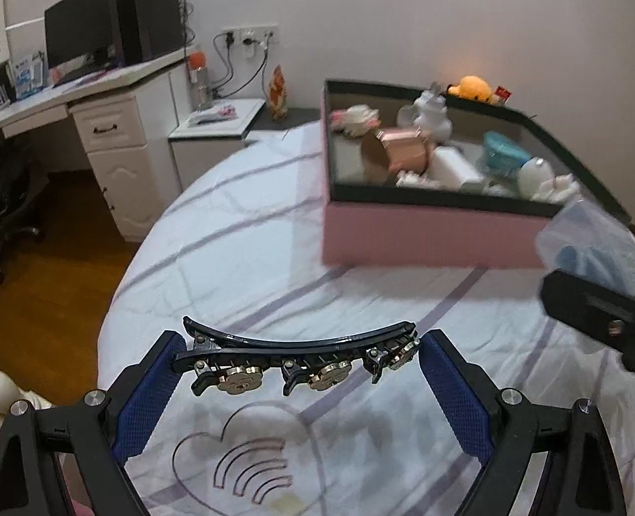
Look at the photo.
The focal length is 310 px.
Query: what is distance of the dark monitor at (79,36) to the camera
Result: Its depth is about 77 centimetres.
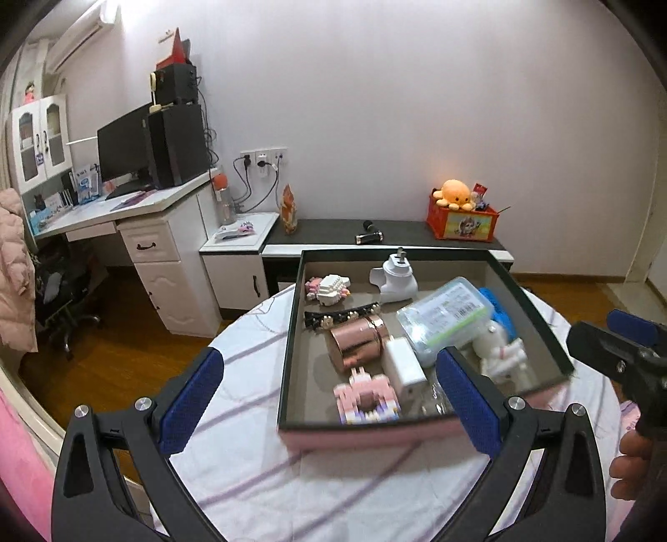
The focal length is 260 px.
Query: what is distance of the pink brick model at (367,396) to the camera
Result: Its depth is about 20 centimetres.
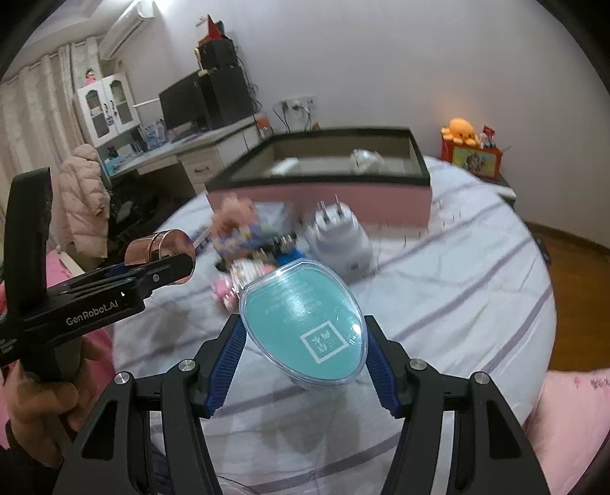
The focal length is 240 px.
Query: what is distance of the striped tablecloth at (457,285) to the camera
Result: Its depth is about 17 centimetres.
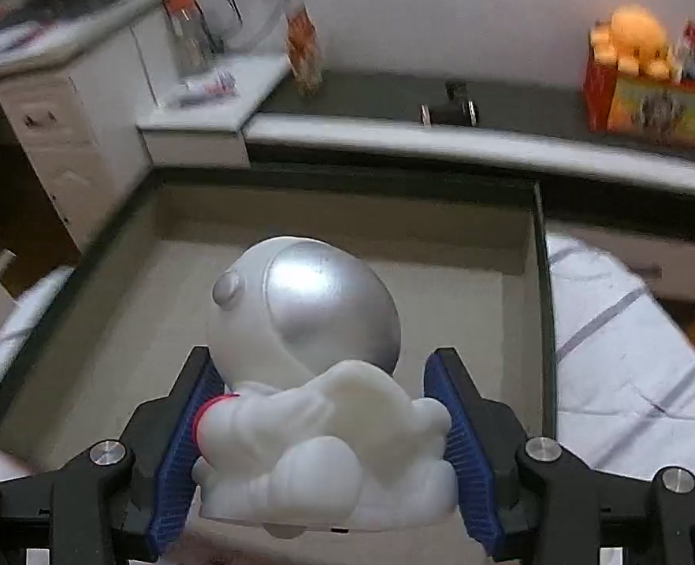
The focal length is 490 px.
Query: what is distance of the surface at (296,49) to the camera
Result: Its depth is about 107 centimetres.
